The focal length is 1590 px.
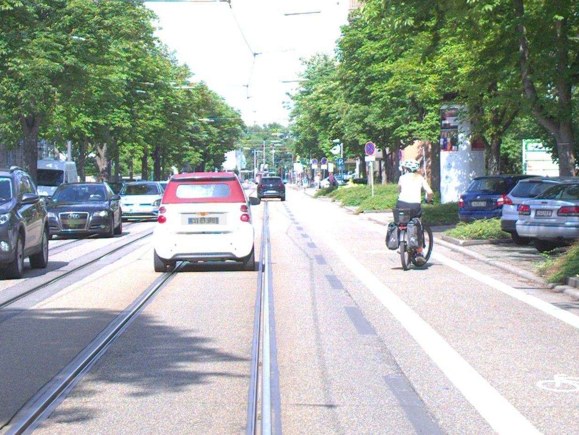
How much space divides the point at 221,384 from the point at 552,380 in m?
2.52

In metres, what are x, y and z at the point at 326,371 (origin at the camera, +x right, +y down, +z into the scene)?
(0.29, 1.18, 12.35)

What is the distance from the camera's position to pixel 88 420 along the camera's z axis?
997cm

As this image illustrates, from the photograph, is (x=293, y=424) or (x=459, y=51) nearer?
(x=293, y=424)

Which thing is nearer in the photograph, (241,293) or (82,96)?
(241,293)

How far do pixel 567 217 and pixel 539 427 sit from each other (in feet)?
67.5

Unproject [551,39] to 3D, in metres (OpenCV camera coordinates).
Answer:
(6.84, -4.61, 41.50)

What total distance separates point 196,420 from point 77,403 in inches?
46.3

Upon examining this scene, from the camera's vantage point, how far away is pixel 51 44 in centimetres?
5929

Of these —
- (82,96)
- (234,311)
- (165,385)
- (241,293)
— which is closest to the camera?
(165,385)

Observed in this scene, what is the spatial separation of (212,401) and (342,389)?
1.19 metres

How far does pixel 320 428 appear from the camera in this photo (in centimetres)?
966

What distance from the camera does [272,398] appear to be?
10923mm

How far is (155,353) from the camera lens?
13.7 metres

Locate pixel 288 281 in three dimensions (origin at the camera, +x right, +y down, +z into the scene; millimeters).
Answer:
(-18, 886, 22255)

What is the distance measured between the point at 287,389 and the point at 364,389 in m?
0.55

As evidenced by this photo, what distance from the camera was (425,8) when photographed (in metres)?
38.2

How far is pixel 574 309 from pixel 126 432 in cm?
979

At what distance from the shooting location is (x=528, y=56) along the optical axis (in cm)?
4290

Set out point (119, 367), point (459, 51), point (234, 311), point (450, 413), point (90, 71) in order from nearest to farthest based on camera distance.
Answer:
point (450, 413) → point (119, 367) → point (234, 311) → point (459, 51) → point (90, 71)

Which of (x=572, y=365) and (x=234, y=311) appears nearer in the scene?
(x=572, y=365)

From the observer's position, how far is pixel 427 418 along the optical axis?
10.0 m

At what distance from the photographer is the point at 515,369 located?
12.6 m
